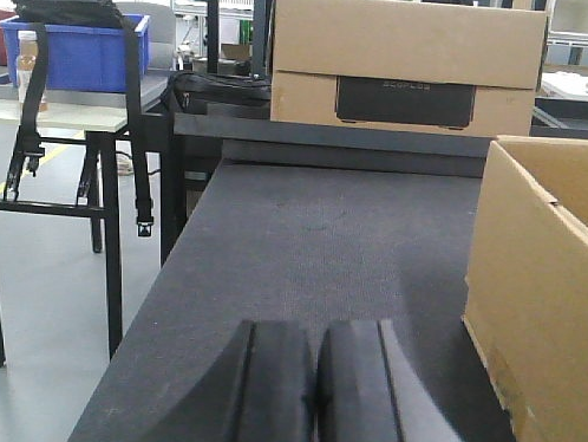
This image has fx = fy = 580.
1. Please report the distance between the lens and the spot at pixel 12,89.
The camera is 62 inches from the spot at pixel 12,89.
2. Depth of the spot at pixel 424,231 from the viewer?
Maybe 33 inches.
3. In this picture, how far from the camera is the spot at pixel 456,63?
40 inches, roughly.
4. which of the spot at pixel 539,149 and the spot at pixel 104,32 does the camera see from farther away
It's the spot at pixel 104,32.
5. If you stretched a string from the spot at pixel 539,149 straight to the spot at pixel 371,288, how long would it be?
Roughly 10 inches.
